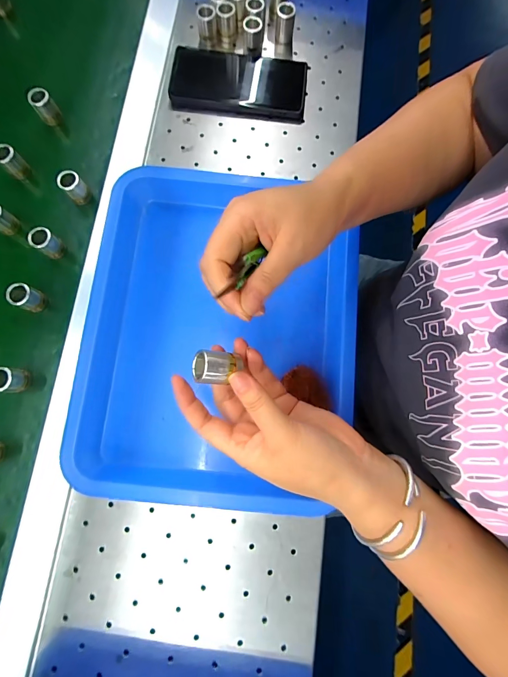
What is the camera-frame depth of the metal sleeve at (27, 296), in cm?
33.7
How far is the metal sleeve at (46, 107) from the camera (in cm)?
37.9
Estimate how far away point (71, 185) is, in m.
0.350
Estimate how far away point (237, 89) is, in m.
0.385
